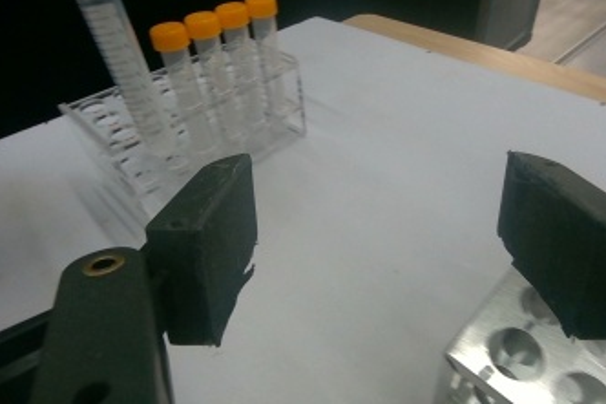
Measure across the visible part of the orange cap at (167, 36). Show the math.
Actual size ≈ 2.0 cm
Edge pixels: (152, 38), (187, 34)
Apparent size = √((187 − 152)² + (38 − 34)²) = 35 px
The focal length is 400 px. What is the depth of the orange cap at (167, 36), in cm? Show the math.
Depth = focal length × actual size ÷ apparent size = 400 × 2.0 ÷ 35 = 22.9 cm
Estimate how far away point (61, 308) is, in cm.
5.7
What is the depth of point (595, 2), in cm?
256.3
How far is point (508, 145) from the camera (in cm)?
33.9
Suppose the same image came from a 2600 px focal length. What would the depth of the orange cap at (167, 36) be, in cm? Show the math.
Depth = focal length × actual size ÷ apparent size = 2600 × 2.0 ÷ 35 = 148.6 cm
